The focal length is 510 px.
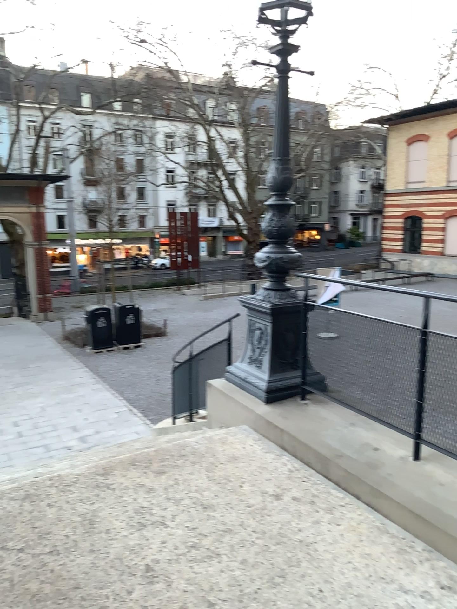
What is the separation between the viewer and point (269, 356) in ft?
13.2

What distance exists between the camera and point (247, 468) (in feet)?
10.6

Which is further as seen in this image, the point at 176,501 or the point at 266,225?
the point at 266,225

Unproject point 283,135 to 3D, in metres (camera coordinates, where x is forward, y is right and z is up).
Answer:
(3.83, 0.42, 1.23)

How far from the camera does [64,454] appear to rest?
3396 millimetres

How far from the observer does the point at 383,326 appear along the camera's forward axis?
125 inches

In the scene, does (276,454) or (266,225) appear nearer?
(276,454)

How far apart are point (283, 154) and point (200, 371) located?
6.52 ft

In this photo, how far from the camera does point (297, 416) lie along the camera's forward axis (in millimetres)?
3656

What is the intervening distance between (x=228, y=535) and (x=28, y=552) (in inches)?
38.4

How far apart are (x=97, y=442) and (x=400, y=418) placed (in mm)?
2077

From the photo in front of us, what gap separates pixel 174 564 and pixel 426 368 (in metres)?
1.72

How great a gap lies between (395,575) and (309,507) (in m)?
0.62

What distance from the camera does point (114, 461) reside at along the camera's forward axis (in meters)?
3.30

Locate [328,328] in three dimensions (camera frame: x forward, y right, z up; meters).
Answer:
(3.65, 0.73, -0.22)

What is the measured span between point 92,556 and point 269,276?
94.0 inches

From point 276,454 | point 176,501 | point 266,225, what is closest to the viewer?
point 176,501

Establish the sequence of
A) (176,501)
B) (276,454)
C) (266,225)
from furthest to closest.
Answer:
(266,225)
(276,454)
(176,501)

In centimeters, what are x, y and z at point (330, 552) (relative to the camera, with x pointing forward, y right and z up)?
(241, 49, -121)

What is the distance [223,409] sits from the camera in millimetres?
4160

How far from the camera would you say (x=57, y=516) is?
8.97 ft

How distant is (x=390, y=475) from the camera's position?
9.30 ft
